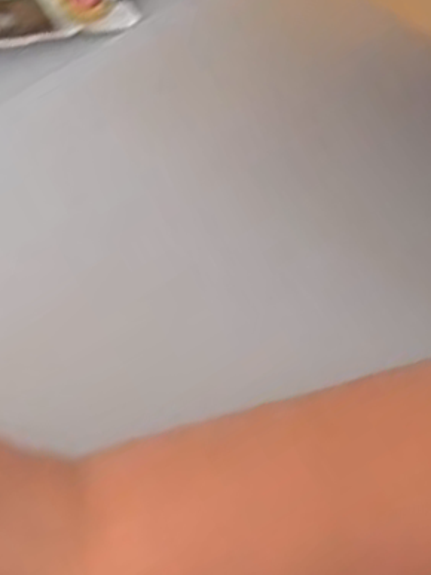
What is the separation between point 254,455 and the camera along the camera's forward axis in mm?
293

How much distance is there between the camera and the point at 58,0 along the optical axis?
0.50 metres

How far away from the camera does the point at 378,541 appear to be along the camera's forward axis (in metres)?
0.29

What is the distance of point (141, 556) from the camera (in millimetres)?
268

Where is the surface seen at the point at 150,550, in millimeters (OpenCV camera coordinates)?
(-18, 73, 270)

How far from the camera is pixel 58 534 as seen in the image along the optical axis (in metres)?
0.26

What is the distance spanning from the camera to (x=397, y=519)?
28.9cm

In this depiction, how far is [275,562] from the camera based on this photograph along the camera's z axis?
28.7 cm

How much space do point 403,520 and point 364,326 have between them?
0.15 metres

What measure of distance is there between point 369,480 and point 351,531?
0.01 m

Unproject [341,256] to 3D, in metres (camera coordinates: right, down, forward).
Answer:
(0.053, -0.013, 0.433)

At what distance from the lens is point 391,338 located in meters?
0.42

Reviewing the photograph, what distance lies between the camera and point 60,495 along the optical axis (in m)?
0.27

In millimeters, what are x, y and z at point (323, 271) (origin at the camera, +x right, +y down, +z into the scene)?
(46, -7, 437)

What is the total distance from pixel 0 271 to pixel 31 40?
0.12 metres
